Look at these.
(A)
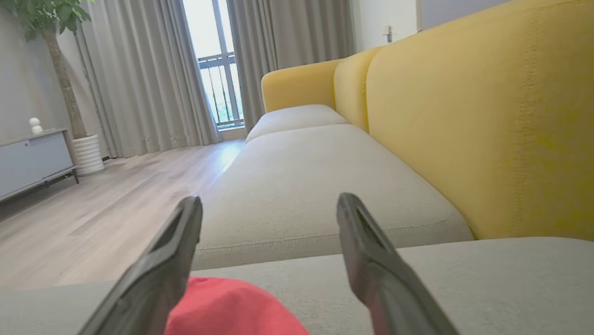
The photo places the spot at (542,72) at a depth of 0.5 meters.
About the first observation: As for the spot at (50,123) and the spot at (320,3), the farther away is the spot at (320,3).
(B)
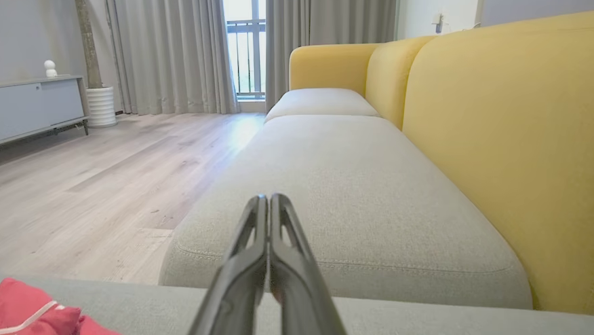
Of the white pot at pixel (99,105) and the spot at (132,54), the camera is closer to the white pot at pixel (99,105).
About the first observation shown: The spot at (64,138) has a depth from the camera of 2.7 meters.
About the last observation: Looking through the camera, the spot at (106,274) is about 0.9 meters away.
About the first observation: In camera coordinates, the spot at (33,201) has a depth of 2.4 meters.
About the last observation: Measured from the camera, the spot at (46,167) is 1.9 meters away.
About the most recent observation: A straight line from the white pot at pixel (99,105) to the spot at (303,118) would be 2.4 meters long.
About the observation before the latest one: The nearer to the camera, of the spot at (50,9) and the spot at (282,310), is the spot at (282,310).
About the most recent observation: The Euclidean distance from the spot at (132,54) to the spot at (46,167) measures 2.1 meters.
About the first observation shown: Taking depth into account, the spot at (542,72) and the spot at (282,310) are 0.5 meters apart.
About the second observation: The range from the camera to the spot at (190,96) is 3.7 meters.
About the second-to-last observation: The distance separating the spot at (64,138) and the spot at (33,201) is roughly 0.6 meters.
